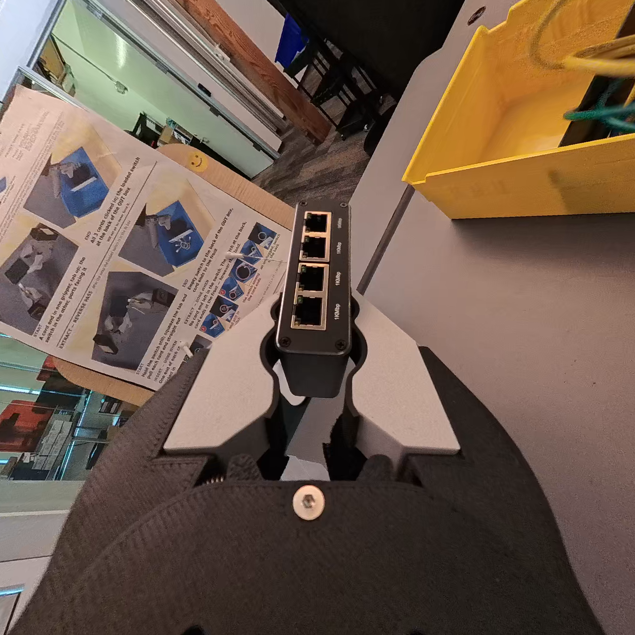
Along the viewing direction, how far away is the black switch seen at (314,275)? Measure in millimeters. Maybe 115 mm.
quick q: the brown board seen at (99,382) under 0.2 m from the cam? no
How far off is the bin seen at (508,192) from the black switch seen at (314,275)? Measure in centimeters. About 27.3 cm apart.
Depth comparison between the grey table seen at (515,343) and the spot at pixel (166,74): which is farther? My answer is the spot at pixel (166,74).
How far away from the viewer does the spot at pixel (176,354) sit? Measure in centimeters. Depth: 36.3 cm.
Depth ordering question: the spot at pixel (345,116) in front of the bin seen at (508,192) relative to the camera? no
